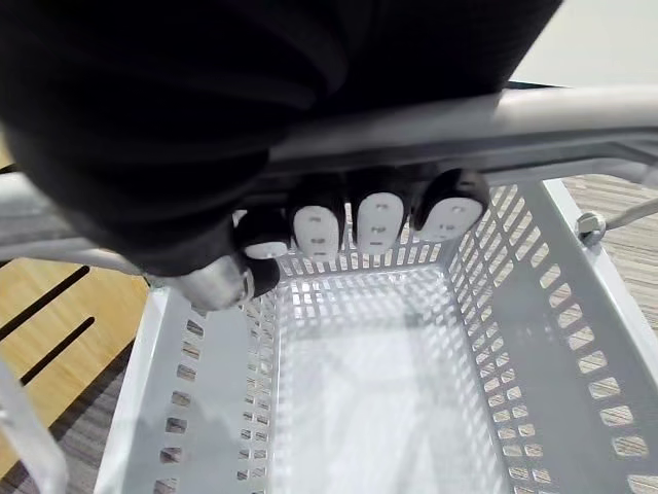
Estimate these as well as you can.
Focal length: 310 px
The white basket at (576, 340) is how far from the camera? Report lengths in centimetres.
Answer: 17.8 cm
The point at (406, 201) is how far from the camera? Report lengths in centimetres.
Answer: 7.6 cm
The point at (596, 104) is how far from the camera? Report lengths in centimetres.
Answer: 6.7 cm
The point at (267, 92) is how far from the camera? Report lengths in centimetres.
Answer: 5.1 cm
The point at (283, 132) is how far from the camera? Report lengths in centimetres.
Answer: 6.2 cm
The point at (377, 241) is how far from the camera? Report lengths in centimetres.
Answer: 9.0 cm
